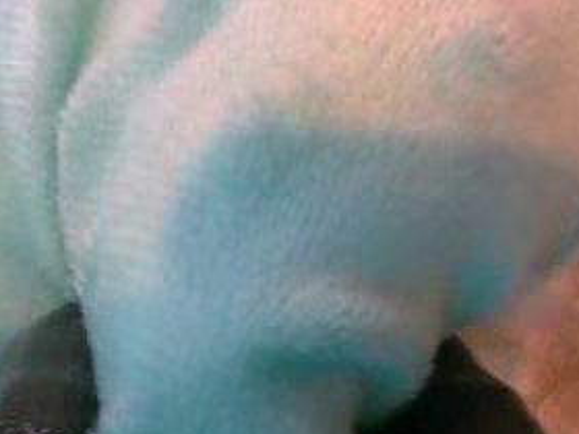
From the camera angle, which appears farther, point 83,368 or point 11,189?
point 11,189

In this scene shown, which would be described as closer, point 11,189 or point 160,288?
point 160,288

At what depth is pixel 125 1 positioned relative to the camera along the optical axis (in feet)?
0.295

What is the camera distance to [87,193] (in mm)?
82

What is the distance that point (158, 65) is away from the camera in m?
0.080

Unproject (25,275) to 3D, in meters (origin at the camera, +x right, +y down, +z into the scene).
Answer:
(-0.031, 0.007, 0.095)

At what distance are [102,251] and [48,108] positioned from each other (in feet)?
0.093

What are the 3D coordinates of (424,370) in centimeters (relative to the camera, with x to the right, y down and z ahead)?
(1.1, 1.3, 7.3)

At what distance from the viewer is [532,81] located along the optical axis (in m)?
0.078

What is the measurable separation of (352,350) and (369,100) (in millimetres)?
20

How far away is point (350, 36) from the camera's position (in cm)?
7.4

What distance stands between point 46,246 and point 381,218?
0.142 feet

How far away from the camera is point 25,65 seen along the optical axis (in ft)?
0.309

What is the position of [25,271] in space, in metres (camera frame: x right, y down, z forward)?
(-0.031, 0.006, 0.095)

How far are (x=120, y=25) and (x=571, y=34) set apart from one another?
43mm

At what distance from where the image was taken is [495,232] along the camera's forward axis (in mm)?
76

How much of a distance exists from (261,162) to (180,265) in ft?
0.034

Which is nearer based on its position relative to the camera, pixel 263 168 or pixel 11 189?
pixel 263 168

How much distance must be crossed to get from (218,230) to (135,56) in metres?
0.025

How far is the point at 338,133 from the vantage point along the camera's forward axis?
0.069 metres

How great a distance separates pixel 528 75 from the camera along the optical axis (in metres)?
0.077
